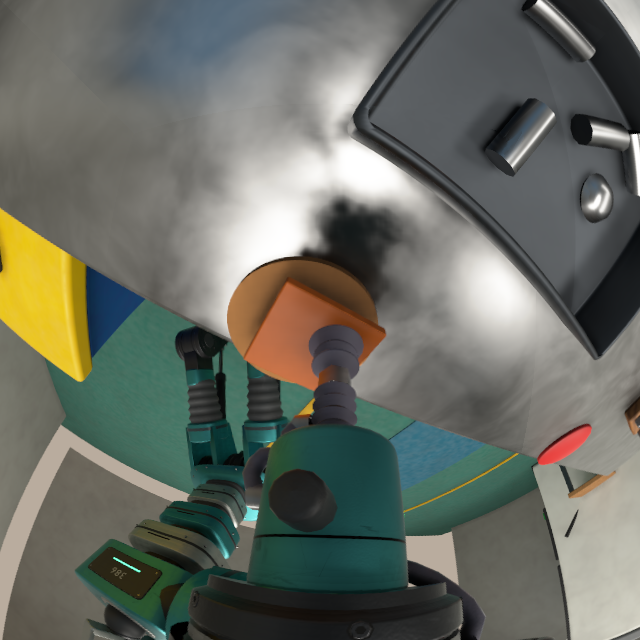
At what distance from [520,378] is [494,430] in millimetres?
71

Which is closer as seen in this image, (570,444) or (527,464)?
(570,444)

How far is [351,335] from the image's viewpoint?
117mm

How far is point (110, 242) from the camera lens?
4.75 inches

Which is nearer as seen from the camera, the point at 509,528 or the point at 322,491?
the point at 322,491

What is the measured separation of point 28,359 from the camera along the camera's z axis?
1.33m

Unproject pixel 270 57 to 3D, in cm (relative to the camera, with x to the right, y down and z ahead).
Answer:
(-2.0, -10.4, 7.3)

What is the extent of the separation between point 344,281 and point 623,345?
0.28 meters

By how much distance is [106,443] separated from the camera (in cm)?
236.2

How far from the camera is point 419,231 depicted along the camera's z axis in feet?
0.37

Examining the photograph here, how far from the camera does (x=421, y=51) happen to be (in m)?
0.07

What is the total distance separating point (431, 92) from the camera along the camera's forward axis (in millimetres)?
75

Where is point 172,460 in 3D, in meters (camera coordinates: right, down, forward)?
(-1.490, 1.419, 2.256)

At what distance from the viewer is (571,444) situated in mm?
224

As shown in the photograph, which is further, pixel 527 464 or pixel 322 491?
pixel 527 464

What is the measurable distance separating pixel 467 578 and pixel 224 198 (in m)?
5.80

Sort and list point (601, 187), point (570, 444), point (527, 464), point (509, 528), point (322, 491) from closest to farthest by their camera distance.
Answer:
point (322, 491)
point (601, 187)
point (570, 444)
point (527, 464)
point (509, 528)

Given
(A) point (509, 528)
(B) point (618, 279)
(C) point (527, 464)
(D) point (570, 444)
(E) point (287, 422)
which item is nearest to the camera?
(B) point (618, 279)

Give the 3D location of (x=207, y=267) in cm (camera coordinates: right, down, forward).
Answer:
(-5.6, -2.6, 12.9)

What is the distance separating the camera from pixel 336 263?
125 mm

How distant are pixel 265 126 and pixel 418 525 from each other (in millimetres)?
4974

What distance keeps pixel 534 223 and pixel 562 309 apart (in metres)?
0.04

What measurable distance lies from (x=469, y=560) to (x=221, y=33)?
581.2cm
